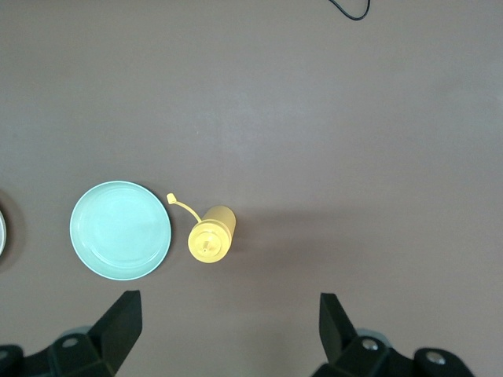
Depth-wise, along the approach, the yellow squeeze bottle lies in front of the fingers by 10.9 in.
The off-center distance of the yellow squeeze bottle from the gripper centerline is 1.9 in to the left.
